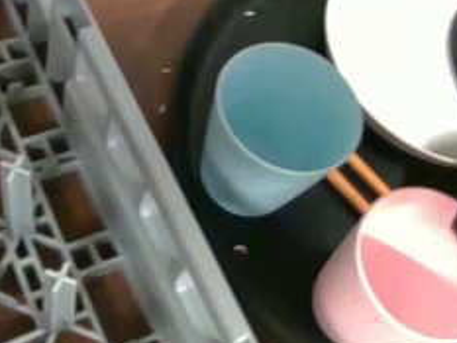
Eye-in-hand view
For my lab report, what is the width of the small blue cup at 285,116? 9.2 cm
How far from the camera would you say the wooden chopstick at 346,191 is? 40.1 cm
